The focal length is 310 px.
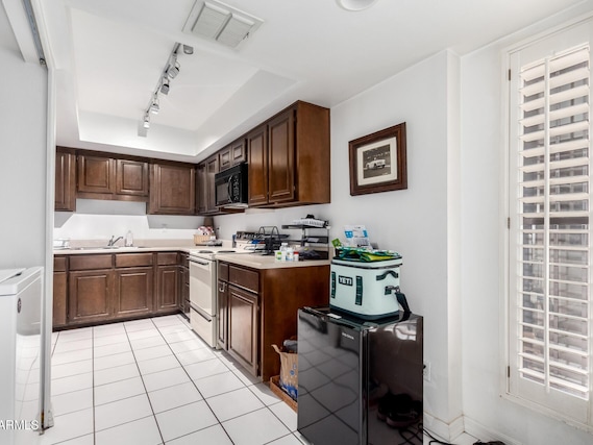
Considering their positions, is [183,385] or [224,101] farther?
[224,101]

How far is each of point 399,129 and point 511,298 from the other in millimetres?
1246

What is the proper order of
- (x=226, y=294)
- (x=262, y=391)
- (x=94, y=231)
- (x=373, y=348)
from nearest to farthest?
(x=373, y=348), (x=262, y=391), (x=226, y=294), (x=94, y=231)

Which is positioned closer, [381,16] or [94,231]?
[381,16]

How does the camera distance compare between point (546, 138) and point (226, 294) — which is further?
point (226, 294)

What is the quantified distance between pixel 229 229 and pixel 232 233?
156 millimetres

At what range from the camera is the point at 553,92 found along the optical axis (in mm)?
1594

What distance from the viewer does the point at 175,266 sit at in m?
4.32

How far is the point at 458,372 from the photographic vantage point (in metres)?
1.90

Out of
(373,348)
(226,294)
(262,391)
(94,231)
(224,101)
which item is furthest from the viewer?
(94,231)

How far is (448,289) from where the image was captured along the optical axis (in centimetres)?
185

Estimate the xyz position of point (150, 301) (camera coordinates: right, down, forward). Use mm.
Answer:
(-1963, 1066, 4154)

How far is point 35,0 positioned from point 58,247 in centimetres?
341

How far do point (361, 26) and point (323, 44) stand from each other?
0.84ft

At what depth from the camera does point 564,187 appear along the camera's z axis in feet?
5.07

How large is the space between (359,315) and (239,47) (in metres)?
1.76

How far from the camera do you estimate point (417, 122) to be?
2057 mm

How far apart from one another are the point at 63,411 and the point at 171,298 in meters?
2.24

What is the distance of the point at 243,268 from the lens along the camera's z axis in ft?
8.35

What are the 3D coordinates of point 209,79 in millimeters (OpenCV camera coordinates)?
(-845, -1395, 3014)

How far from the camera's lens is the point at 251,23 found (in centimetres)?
167

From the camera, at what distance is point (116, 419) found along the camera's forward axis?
197cm

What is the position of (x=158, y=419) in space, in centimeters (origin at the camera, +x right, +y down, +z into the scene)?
(-88, 126, 197)
